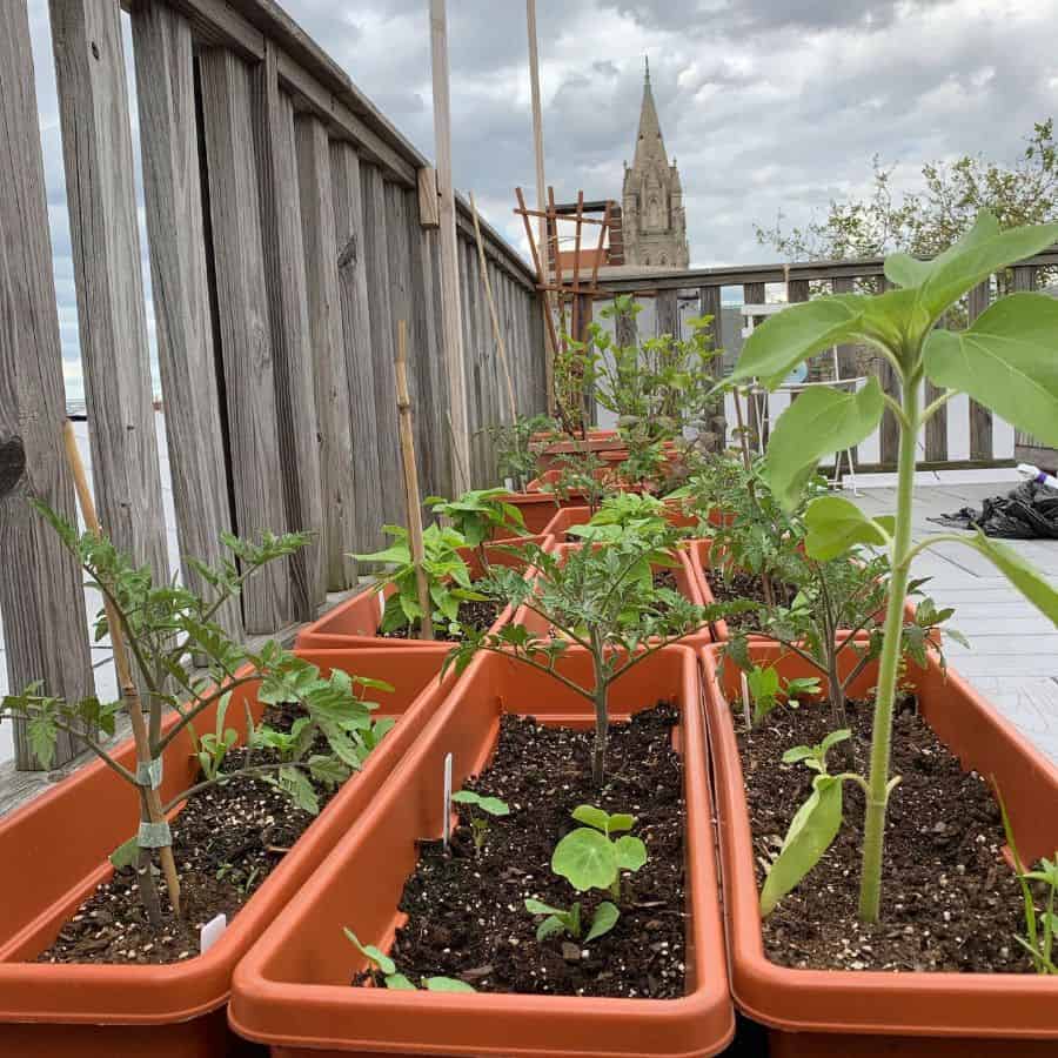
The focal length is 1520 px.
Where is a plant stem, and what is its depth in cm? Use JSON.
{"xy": [888, 664], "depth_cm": 104.6}
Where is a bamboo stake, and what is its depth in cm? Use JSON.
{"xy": [122, 662], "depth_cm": 112.1}
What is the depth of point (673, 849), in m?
1.261
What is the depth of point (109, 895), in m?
1.194
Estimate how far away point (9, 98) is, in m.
1.259
